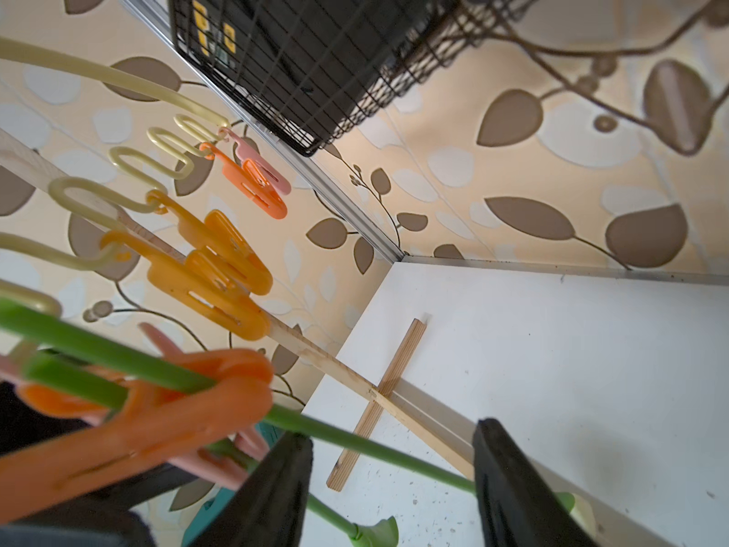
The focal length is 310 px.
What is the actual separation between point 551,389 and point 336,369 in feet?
0.896

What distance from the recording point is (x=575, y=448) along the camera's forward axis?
0.895 ft

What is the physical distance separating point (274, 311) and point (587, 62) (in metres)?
0.644

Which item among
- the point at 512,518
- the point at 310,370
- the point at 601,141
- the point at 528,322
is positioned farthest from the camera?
the point at 310,370

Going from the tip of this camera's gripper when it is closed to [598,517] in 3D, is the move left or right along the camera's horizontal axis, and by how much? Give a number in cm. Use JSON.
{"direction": "right", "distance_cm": 18.2}

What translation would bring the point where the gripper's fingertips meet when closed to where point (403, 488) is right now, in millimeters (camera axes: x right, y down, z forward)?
(43, 204, 292)

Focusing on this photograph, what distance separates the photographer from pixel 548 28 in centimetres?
19.5

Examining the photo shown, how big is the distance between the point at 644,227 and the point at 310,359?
40.3cm

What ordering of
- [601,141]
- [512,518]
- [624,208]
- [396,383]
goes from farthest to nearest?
[396,383], [624,208], [601,141], [512,518]

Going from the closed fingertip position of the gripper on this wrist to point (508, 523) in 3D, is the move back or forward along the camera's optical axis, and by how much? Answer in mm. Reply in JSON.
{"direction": "back", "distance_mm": 33}

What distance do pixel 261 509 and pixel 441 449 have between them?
1.093 ft

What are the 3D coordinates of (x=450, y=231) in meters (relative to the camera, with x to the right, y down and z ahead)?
(0.145, -0.066, 0.501)

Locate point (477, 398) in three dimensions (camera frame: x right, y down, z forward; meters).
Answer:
(0.144, 0.147, 0.380)

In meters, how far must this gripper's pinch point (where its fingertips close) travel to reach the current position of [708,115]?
0.267

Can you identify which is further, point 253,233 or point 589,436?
point 253,233

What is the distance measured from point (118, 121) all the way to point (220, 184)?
0.174m

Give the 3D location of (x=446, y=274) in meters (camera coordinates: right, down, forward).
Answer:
(0.159, 0.001, 0.574)

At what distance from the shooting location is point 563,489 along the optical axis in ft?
0.864

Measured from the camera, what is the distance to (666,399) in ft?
0.794

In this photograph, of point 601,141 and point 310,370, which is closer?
point 601,141

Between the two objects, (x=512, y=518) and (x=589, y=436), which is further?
(x=589, y=436)

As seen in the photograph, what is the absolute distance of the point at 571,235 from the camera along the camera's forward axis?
332 millimetres

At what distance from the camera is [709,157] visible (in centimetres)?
19.2

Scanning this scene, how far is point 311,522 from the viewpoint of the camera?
48.1cm

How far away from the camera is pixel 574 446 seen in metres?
0.274

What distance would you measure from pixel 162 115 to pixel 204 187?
0.422 feet

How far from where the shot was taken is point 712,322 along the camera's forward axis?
0.246m
